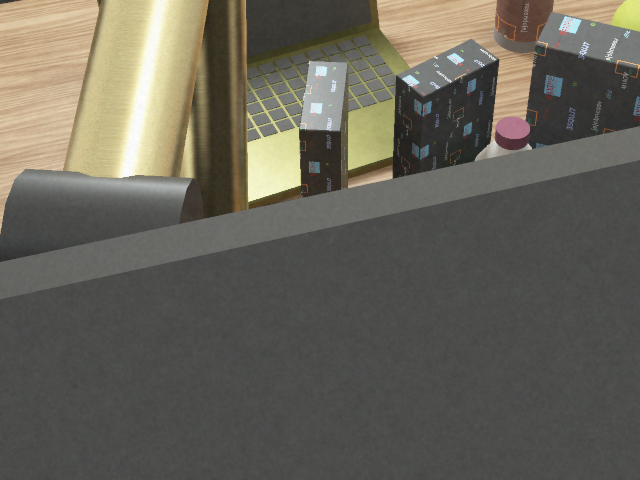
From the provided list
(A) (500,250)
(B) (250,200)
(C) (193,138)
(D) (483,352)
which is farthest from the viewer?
(B) (250,200)

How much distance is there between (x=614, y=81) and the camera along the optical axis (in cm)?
111.7

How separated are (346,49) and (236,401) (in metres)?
0.900

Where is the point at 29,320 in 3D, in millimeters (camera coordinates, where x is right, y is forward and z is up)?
(-116, 518, -32)

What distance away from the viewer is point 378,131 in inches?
53.13

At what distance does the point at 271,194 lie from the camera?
128.7 cm

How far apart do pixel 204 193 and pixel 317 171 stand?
0.171 metres

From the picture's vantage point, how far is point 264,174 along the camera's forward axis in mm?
1307

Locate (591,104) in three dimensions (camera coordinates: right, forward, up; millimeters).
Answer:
(240, 1143, 120)

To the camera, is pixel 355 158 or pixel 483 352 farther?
pixel 355 158

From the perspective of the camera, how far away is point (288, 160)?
4.333 ft

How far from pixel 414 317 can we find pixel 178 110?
0.200m

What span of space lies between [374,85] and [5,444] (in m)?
0.892

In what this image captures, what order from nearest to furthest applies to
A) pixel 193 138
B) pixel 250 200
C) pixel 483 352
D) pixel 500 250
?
1. pixel 500 250
2. pixel 483 352
3. pixel 193 138
4. pixel 250 200

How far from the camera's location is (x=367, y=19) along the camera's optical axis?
1462 millimetres

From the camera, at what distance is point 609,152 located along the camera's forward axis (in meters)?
0.559

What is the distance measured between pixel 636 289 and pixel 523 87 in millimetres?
819

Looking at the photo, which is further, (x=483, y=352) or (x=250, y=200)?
(x=250, y=200)

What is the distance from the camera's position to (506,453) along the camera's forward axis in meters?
0.693

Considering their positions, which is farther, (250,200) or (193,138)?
(250,200)

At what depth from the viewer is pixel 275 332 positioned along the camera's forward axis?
1.860ft

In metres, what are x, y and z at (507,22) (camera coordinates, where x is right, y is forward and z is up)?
(0.208, 1.435, 0.241)

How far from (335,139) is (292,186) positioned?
0.193m
